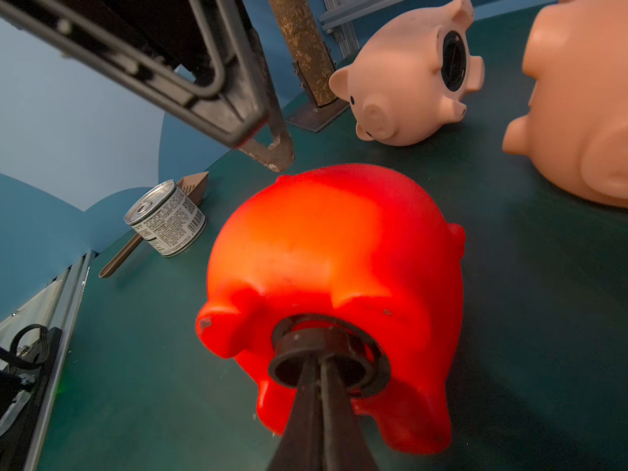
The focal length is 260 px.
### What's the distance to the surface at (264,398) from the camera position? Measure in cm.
Roughly 10.9 cm.

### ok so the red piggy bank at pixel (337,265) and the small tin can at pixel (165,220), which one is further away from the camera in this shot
Looks like the small tin can.

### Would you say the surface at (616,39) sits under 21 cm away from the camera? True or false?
True

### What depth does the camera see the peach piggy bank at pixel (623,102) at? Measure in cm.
10.8 cm, roughly.

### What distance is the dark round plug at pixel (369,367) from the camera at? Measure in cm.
8.5 cm or so.

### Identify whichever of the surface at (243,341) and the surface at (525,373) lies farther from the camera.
The surface at (525,373).

